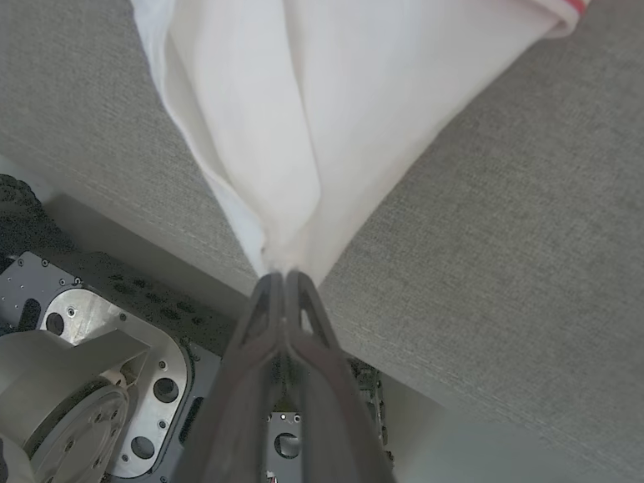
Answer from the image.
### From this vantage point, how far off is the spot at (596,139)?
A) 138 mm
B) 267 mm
A

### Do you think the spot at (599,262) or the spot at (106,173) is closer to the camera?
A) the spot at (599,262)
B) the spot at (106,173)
A

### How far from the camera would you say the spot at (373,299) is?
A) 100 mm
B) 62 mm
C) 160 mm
C

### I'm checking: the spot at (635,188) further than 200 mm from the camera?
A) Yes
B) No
B

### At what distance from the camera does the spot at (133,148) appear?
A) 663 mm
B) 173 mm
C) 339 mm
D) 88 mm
B

